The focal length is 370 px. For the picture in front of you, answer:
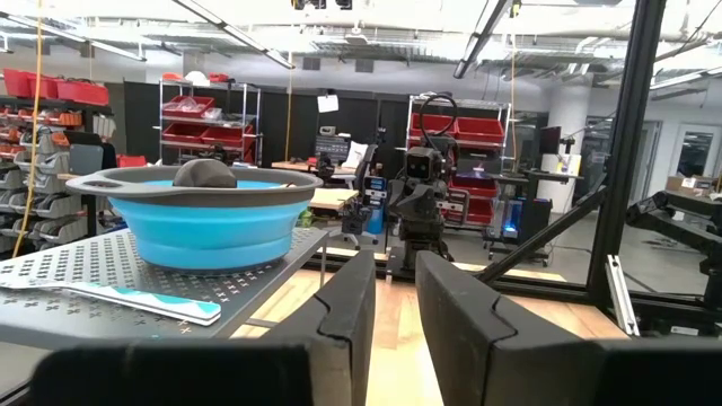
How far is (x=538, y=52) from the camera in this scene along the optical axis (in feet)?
14.897

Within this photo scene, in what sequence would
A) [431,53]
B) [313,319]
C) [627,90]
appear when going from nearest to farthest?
[313,319], [627,90], [431,53]

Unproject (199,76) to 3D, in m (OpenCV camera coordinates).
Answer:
(-2.214, -1.751, 4.873)

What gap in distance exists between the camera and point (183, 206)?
0.264 m

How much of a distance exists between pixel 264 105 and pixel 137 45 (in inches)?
76.75

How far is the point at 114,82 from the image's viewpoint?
16.260 feet

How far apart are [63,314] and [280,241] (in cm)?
16.0

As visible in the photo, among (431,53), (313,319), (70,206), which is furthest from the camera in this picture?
(431,53)

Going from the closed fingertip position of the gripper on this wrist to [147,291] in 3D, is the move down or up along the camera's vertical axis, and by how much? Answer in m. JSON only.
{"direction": "down", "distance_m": 0.041}

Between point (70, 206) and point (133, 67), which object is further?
point (133, 67)

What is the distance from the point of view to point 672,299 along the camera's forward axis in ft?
2.353

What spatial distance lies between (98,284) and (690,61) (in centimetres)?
593.1

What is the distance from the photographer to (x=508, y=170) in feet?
14.594

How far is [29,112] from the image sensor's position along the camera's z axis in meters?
2.427

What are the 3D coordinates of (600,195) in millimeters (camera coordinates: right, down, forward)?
(446, -21, 684)

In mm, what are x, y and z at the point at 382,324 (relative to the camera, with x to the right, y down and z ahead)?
(30, 185, 574)

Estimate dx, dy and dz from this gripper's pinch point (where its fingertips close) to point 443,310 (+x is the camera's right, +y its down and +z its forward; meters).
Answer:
(0.008, 0.004, -0.029)

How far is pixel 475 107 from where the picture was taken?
4.755 meters

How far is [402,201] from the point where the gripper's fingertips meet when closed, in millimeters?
474

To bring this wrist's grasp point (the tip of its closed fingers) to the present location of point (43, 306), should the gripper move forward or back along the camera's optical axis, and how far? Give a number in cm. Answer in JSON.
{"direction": "forward", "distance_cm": 11.8}

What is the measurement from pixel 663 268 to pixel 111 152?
4.938 m

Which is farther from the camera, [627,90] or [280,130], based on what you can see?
[280,130]

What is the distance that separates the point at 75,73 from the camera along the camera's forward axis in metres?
4.844

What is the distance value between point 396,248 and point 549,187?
12.016 feet

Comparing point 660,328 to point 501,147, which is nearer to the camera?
point 660,328

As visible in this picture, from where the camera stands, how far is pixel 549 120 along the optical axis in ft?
15.886

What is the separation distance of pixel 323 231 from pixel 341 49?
16.282 ft
